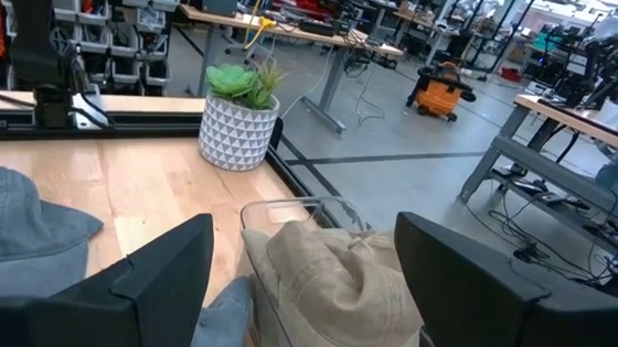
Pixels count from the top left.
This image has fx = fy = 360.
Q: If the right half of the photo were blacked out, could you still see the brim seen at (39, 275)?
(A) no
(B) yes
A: B
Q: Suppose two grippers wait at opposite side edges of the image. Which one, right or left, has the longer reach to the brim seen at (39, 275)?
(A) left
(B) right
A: B
